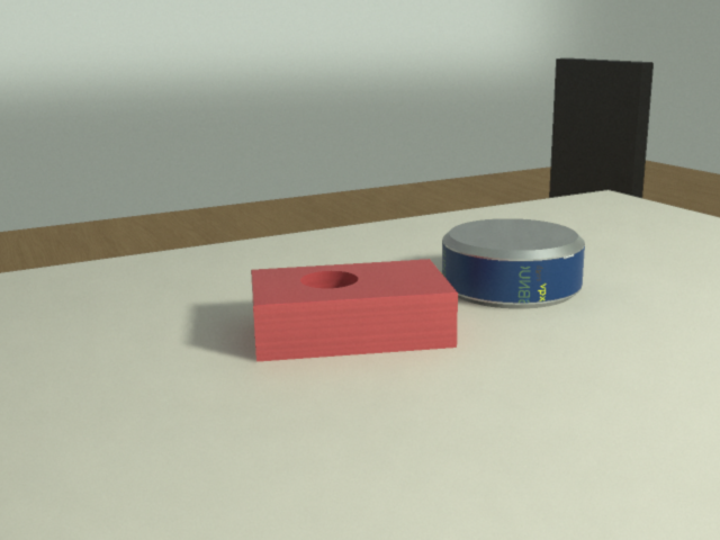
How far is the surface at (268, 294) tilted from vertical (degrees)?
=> 90
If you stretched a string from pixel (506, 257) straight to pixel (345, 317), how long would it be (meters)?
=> 0.111
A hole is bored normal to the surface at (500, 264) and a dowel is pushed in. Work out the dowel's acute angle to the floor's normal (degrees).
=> 89
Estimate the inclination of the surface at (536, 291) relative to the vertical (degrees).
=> 0
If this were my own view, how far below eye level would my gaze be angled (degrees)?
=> 17
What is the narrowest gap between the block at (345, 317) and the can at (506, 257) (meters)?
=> 0.020
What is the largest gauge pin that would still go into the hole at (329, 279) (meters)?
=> 0.031
